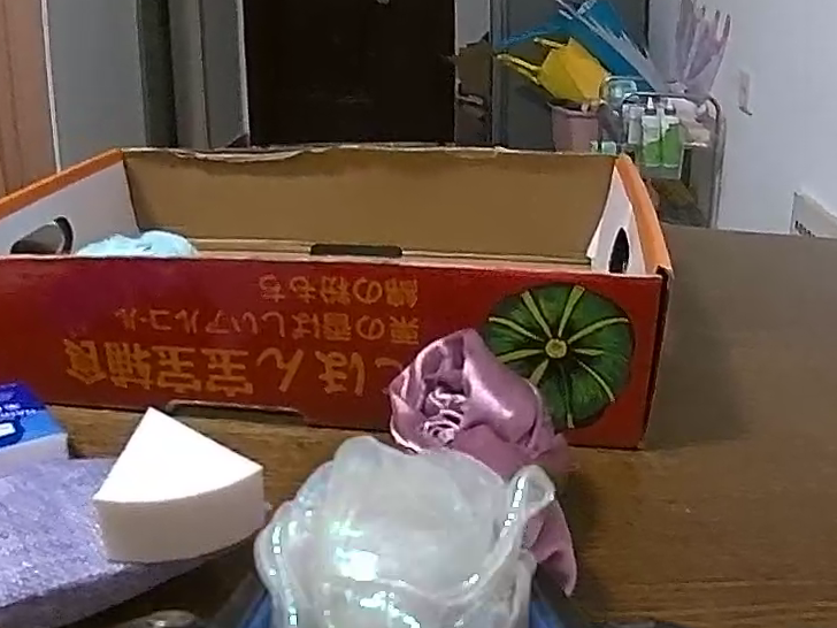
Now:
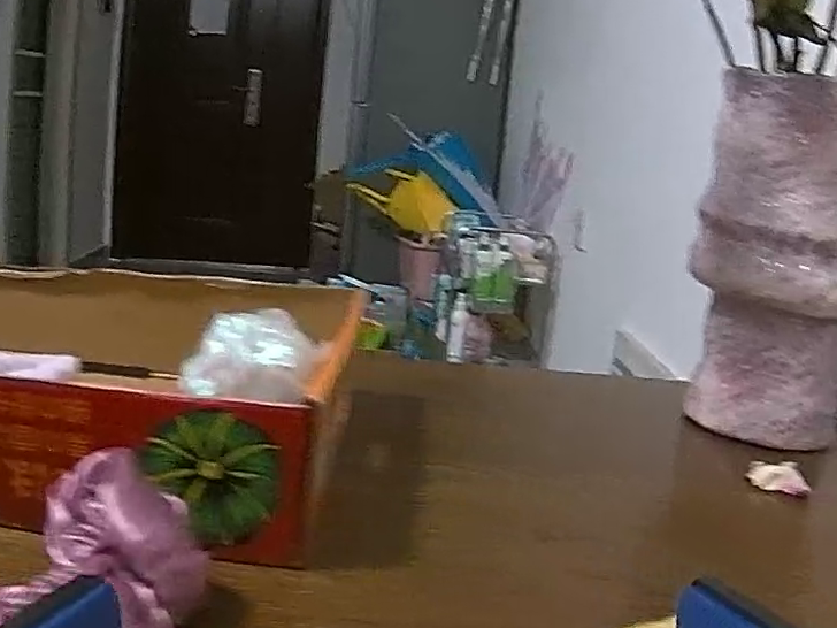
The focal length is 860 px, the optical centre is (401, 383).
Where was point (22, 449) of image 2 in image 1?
[335, 339]
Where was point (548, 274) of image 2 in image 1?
[713, 137]
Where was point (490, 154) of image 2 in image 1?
[638, 19]
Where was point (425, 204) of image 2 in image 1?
[578, 71]
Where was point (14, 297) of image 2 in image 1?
[238, 182]
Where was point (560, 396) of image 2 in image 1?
[808, 261]
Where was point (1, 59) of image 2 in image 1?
out of view
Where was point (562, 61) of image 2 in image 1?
out of view
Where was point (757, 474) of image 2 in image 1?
out of view
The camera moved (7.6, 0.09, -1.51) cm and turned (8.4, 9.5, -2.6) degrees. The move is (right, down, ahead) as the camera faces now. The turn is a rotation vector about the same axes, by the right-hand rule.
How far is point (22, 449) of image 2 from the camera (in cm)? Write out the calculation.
Same point in image 1: (335, 339)
Lens distortion: too large to triangulate
Estimated depth: about 32.1 cm
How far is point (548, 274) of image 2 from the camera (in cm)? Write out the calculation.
Same point in image 1: (713, 137)
Lens distortion: too large to triangulate
Estimated depth: about 206.6 cm
